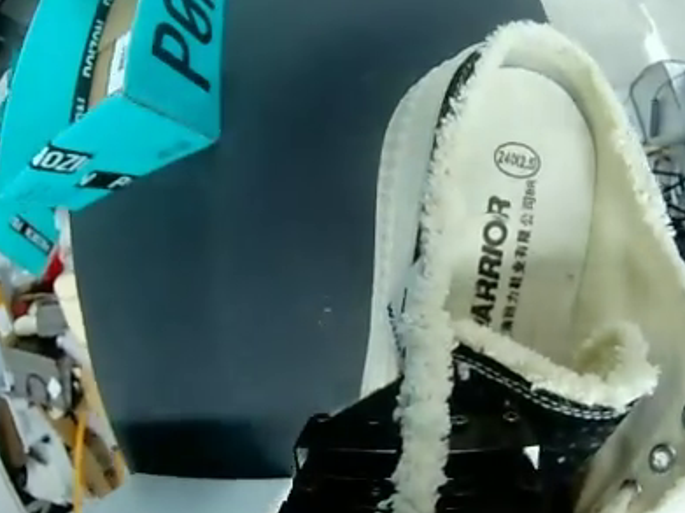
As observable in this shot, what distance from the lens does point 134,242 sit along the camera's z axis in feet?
1.36

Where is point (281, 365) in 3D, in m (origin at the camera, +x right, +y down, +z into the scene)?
(-0.065, 0.109, 0.364)

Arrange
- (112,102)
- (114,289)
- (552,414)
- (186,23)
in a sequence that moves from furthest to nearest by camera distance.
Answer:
1. (114,289)
2. (186,23)
3. (112,102)
4. (552,414)

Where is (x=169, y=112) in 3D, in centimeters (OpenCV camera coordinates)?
(-16.0, -12.4, 28.8)

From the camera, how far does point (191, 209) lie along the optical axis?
0.39 meters

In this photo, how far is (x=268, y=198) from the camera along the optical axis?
1.195 feet

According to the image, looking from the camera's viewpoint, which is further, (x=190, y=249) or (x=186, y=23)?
(x=190, y=249)

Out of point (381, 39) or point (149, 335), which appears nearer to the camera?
point (381, 39)

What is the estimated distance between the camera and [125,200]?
418 mm

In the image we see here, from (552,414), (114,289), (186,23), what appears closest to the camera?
(552,414)

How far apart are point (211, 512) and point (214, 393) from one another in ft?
0.46

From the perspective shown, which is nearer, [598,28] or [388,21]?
[388,21]

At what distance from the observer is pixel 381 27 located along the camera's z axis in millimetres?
336

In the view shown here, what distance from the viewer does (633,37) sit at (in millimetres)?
830

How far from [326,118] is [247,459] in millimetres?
385

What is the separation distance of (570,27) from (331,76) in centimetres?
109.4

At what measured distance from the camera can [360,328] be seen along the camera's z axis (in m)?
0.34

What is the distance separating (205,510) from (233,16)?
57.3 centimetres

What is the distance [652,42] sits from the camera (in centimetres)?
80.8

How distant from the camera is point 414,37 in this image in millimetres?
327

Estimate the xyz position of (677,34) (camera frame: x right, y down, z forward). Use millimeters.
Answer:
(1214, -877, 771)

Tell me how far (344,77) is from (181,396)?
1.322 feet

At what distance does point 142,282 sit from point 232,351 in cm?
14.9
